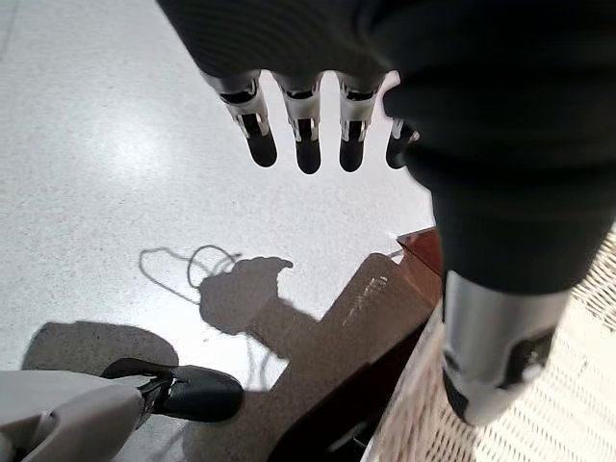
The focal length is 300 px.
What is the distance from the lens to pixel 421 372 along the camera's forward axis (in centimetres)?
19.0

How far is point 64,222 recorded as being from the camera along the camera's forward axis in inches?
17.75

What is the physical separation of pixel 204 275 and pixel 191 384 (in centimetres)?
16.4

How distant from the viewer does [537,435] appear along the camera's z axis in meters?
0.234

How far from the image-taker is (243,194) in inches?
21.23

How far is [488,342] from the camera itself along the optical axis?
7.2 cm

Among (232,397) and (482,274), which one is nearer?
(482,274)

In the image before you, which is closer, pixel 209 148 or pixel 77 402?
pixel 77 402

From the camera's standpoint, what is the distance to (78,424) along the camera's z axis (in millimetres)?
217

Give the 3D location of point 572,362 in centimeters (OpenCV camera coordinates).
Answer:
(22.7, 10.0, 26.6)

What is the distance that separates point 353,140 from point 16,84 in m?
0.601

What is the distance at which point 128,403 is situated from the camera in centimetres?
28.5

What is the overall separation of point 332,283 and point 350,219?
131 millimetres

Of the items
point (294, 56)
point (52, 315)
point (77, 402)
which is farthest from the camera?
point (52, 315)

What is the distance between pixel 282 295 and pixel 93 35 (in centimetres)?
55.9

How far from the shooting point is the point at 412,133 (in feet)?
0.481

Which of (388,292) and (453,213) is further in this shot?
(388,292)

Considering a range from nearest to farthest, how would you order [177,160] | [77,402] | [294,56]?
1. [294,56]
2. [77,402]
3. [177,160]

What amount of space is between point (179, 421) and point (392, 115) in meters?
0.528

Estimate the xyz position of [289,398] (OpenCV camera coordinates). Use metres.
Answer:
(-0.043, 0.249, 0.502)

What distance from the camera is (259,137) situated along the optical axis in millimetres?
157

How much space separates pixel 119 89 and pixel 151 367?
1.517ft

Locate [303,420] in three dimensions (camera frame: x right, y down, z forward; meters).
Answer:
(-0.018, 0.275, 0.486)
